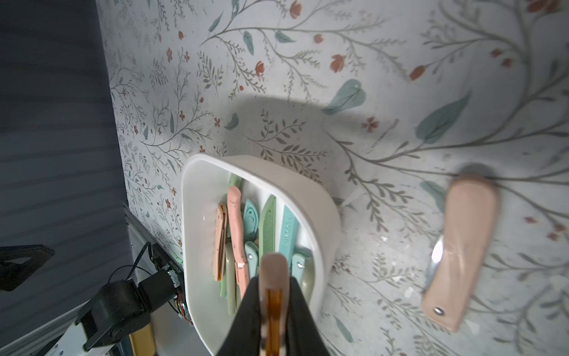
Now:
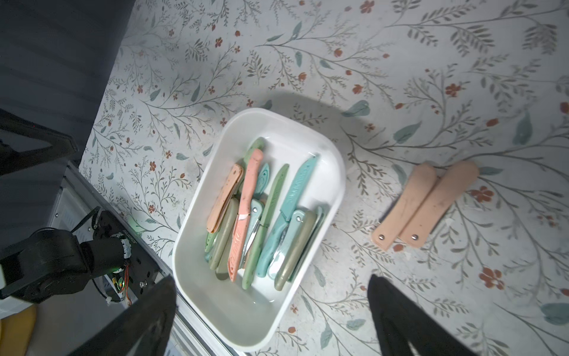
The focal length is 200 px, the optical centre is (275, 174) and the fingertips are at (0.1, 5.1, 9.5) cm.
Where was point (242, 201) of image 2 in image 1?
[234, 249]
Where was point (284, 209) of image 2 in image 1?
[282, 251]
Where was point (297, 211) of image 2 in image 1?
[296, 255]
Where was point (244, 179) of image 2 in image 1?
[229, 225]
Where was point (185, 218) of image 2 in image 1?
[185, 271]
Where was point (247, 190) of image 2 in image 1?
[234, 237]
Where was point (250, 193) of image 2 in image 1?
[239, 240]
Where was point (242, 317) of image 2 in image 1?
out of view
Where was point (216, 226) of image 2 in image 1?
[220, 274]
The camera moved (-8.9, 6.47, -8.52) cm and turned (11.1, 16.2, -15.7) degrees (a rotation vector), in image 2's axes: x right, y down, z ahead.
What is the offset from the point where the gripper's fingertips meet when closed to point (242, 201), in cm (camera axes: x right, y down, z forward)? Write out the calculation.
In image 1: (234, 249)
Lens distortion: small
Without the rotation = (234, 249) rotated by (-11.1, -16.2, 15.7) degrees = (132, 284)
Disparity in x = 132 - 242 = -110 px
Pixels from centre = 132 - 275 = -143 px
Depth = (focal length · move right - pixels from centre · move ahead) / disparity = (200 · (-8.9) - (-143) · (-8.52)) / (-110) = (-1780 - 1218.36) / (-110) = -2998.36 / (-110) = 27.3 cm
Right of the camera ≈ -4.6 cm
Down from the camera ≈ 3.5 cm
Offset = (right, down, depth) - fingertips = (-4.6, 3.5, 27.3) - (0.1, 5.1, 9.5) = (-4.7, -1.6, 17.8) cm
Is that point where the fingertips would close? no
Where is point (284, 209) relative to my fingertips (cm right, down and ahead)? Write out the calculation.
In image 1: (282, 251)
Lens distortion: small
Without the rotation = (282, 251) rotated by (-11.1, -16.2, 15.7) degrees = (192, 295)
Disparity in x = 192 - 284 = -92 px
Pixels from centre = 192 - 275 = -83 px
Depth = (focal length · move right - pixels from centre · move ahead) / disparity = (200 · (-8.9) - (-83) · (-8.52)) / (-92) = (-1780 - 707.16) / (-92) = -2487.16 / (-92) = 27.0 cm
Right of the camera ≈ 1.1 cm
Down from the camera ≈ 4.4 cm
Offset = (right, down, depth) - fingertips = (1.1, 4.4, 27.0) - (0.1, 5.1, 9.5) = (1.0, -0.7, 17.5) cm
Is that point where the fingertips would close? no
